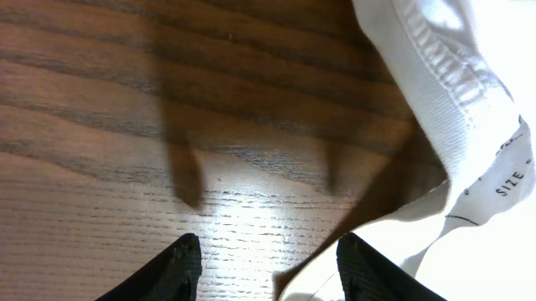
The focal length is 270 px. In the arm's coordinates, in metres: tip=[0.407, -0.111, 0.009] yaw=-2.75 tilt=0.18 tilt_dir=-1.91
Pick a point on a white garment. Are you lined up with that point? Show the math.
White garment: at (455, 44)
Where the gripper would land: (262, 218)
Gap right in the image ≈ 0.061 m
Gap up in the image ≈ 0.068 m
Image right, in the arm's axes = (cos(yaw), sin(yaw)) = (cos(-2.75), sin(-2.75)) = (-0.924, -0.382)
Image up, in the arm's axes = (-sin(yaw), cos(yaw)) = (0.382, -0.924)
Move = gap right × image right + gap up × image up = 0.061 × (-0.924, -0.382) + 0.068 × (0.382, -0.924) = (-0.030, -0.086) m
New position = tip + move = (0.407, -0.111) + (-0.030, -0.086) = (0.377, -0.197) m
Distance to move = √((-0.030)² + (-0.086)²) = 0.091 m
Lined up (within 0.02 m)? 0.091 ≥ 0.02, so no
